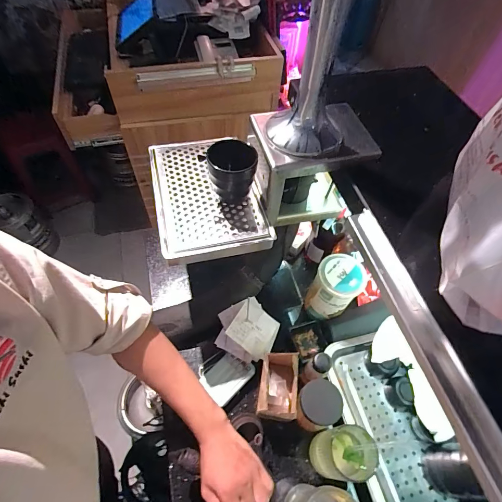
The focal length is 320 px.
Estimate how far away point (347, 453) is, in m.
0.468
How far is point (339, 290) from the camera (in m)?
0.604
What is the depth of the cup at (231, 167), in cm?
50.4
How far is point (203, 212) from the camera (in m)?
0.529
